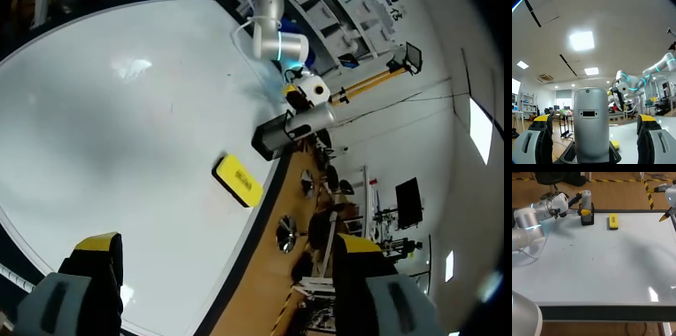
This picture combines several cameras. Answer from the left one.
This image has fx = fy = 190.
**Tell me if the eraser @ (240, 179) is wider than 0.03m. Write 1 for yes and 0 for no.**
1

